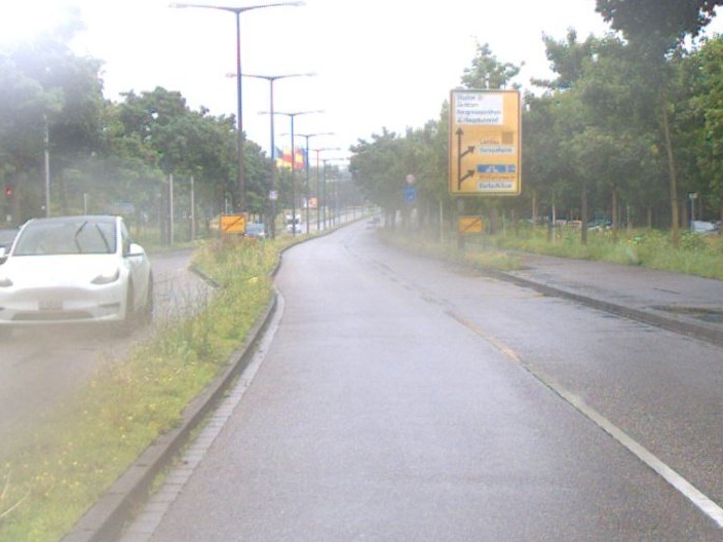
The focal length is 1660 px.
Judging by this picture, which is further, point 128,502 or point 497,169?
point 497,169

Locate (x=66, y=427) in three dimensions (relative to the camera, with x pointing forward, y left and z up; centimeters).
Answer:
(1068, 189, -95)

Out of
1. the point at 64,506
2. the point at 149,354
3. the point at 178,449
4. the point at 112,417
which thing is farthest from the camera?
the point at 149,354

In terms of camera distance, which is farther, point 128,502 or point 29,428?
point 29,428

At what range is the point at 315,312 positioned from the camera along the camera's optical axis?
2735 centimetres

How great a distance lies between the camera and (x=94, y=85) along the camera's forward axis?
67310mm

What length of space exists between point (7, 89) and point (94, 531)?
61058 mm

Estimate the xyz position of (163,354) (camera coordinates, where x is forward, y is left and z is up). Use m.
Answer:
(15.58, 1.85, -0.75)

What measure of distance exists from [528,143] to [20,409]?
6262cm

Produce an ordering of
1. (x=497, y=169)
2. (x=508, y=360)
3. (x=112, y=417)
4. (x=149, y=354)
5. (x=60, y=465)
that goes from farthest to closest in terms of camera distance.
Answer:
(x=497, y=169)
(x=508, y=360)
(x=149, y=354)
(x=112, y=417)
(x=60, y=465)

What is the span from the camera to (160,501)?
9.07 metres

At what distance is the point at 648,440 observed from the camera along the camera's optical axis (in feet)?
38.4

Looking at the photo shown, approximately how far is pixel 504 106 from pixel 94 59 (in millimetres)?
17207

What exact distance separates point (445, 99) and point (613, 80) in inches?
728

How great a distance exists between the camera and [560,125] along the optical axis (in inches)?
2356

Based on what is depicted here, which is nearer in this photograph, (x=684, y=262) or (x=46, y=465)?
(x=46, y=465)

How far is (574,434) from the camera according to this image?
12167 mm

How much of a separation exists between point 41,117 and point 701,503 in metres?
58.9

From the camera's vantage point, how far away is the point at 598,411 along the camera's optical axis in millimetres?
13690

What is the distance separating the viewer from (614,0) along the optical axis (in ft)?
104

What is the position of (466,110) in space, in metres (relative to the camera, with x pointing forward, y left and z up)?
(69.50, -4.44, 6.46)

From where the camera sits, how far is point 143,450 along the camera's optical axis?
392 inches

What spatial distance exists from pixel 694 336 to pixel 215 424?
11.8 metres
